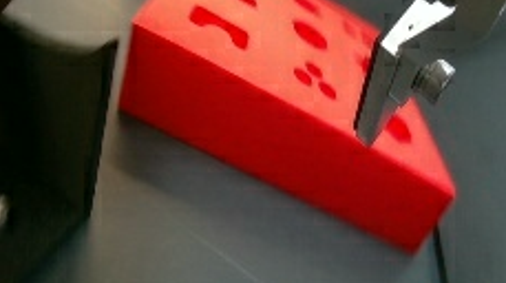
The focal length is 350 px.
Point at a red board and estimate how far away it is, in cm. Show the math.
Position in the image: (259, 71)
Edge pixels: (141, 9), (440, 158)
Size in the image = √((440 − 141)² + (158 − 9)²) = 334 px
Real size ≈ 22.7 cm
Depth = focal length × real size / size in the image = 350 × 22.7 / 334 = 23.8 cm
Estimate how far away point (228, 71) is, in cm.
21.0
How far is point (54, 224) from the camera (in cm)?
15.1
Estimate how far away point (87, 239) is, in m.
0.160
